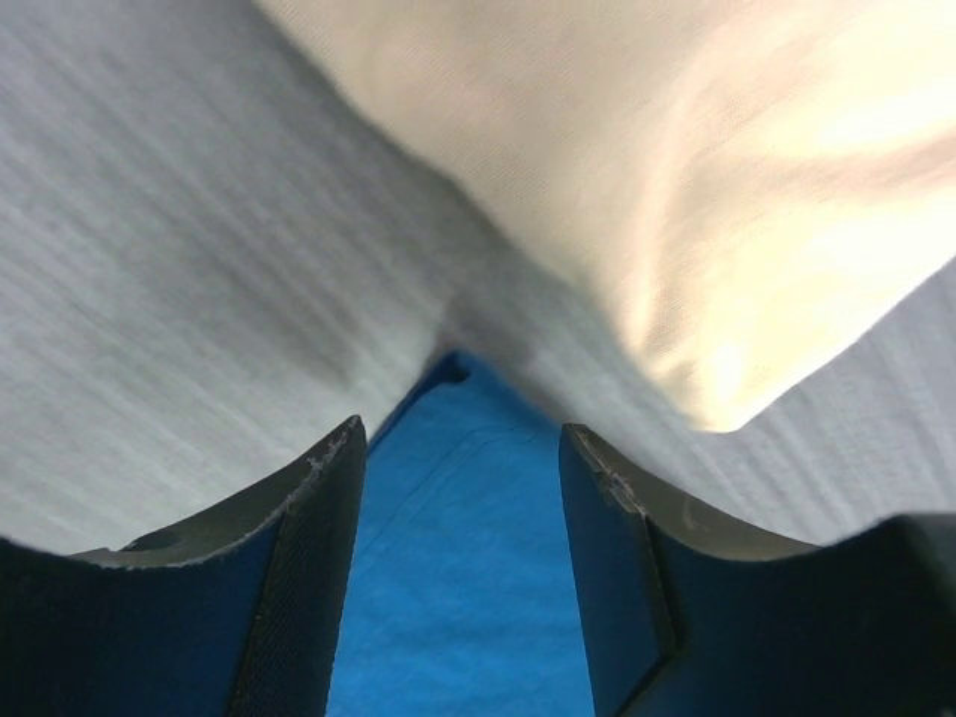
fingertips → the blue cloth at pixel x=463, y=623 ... 9.7cm.
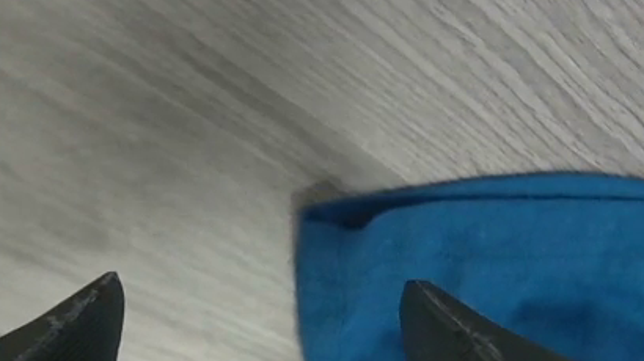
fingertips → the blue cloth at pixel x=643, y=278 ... 13.5cm.
